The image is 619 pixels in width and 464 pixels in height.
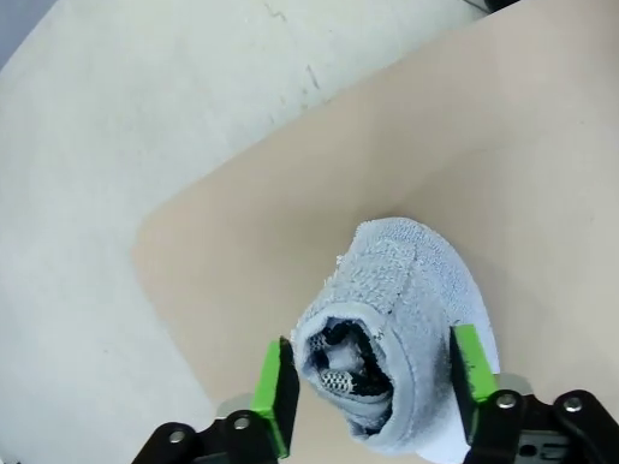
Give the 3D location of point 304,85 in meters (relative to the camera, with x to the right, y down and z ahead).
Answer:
(-0.015, -0.393, 1.133)

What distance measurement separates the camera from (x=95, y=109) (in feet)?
4.437

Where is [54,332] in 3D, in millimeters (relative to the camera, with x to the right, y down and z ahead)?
(-1157, 451, 1711)

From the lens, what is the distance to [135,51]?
125.4 centimetres

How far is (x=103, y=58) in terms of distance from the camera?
4.258 ft

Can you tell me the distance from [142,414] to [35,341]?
679 mm

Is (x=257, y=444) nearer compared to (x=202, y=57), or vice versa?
(x=257, y=444)

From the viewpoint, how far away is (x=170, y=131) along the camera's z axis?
1287 millimetres

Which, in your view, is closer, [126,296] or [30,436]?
[126,296]

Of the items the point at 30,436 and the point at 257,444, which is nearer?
the point at 257,444

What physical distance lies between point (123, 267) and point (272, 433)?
151.9cm

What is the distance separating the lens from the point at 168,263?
0.342 m

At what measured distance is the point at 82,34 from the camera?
4.279ft

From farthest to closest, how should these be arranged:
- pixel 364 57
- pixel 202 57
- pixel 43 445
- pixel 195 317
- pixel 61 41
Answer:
pixel 43 445, pixel 61 41, pixel 202 57, pixel 364 57, pixel 195 317

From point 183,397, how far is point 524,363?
4.990ft

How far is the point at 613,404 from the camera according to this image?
0.871ft

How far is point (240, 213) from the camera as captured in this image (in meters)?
0.312

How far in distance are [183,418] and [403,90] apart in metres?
1.659

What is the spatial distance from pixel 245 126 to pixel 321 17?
1.224ft

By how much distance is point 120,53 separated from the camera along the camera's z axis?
1273mm

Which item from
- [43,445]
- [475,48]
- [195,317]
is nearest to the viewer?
[475,48]

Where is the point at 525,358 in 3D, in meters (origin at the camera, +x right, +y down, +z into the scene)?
(0.155, 0.092, 0.279)

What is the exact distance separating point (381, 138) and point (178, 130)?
112.7cm
